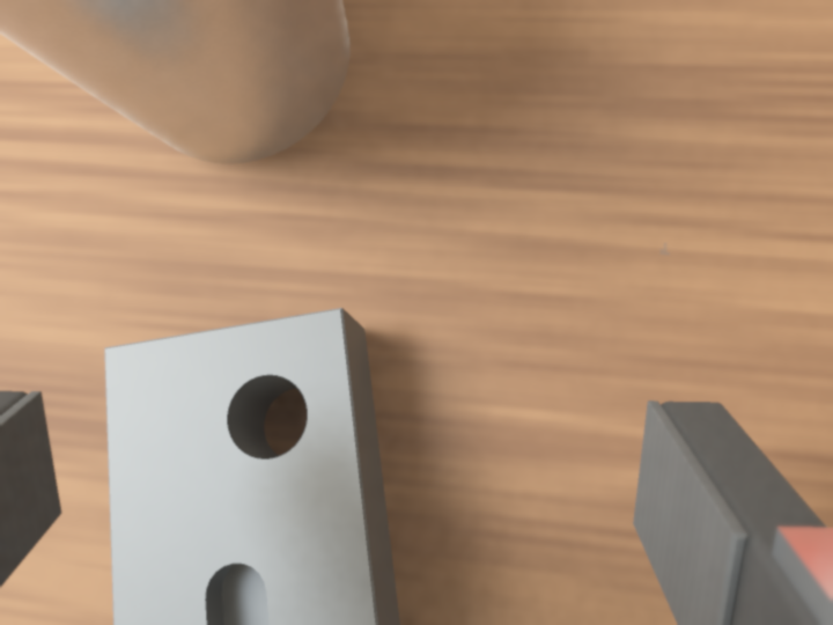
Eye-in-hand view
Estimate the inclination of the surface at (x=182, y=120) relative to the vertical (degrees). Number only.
6
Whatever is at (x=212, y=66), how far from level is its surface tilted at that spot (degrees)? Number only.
84
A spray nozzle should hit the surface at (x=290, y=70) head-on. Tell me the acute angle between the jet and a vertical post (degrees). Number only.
84
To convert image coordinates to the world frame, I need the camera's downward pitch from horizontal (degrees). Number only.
75
